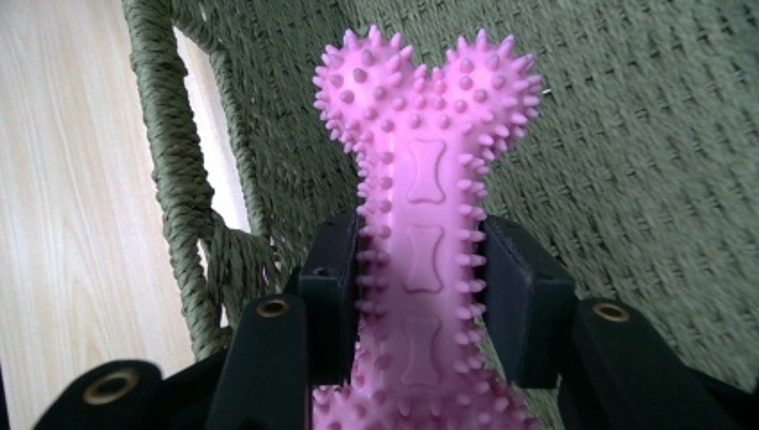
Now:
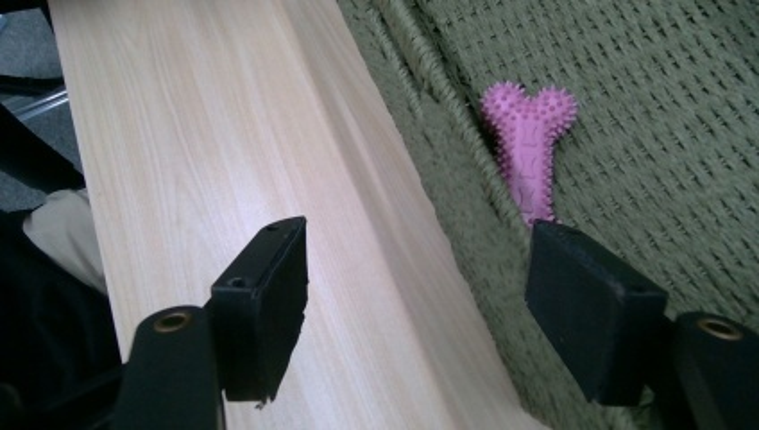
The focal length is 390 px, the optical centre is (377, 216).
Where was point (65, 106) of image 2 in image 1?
hidden
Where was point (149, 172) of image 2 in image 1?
[38, 209]
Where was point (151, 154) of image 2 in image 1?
[40, 188]
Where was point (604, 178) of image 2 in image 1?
hidden
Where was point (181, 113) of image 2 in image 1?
[71, 139]
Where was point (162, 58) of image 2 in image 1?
[52, 64]
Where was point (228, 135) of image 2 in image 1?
[117, 170]
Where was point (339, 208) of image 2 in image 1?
hidden
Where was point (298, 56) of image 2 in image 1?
[196, 71]
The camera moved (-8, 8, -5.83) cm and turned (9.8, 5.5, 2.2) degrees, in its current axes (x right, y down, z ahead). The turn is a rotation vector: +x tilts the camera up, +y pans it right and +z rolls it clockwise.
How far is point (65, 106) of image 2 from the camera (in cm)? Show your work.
Same point in image 1: hidden, so can't triangulate
Depth: about 120.0 cm
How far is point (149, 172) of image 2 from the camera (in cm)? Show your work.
Same point in image 1: (38, 209)
Lens distortion: small
Corrected for the turn = (38, 209) rotated by (-9.8, -5.5, -2.2) degrees = (-39, 294)
Shift in x = -39 - 149 = -188 px
Pixels from centre = -39 - 377 = -416 px
Depth = (focal length * move right - pixels from centre * move ahead) / shift = (390 * (-8) - (-416) * (-5.83)) / (-188) = (-3120 - 2425.28) / (-188) = -5545.28 / (-188) = 29.5 cm
